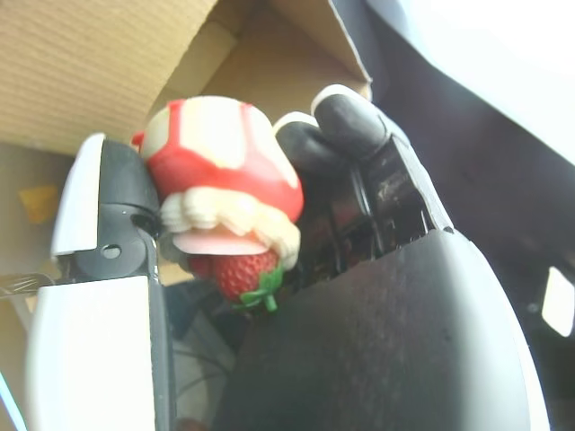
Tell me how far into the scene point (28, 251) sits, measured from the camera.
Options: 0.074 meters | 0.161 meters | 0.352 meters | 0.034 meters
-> 0.352 meters
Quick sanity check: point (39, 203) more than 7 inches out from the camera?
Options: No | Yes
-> Yes
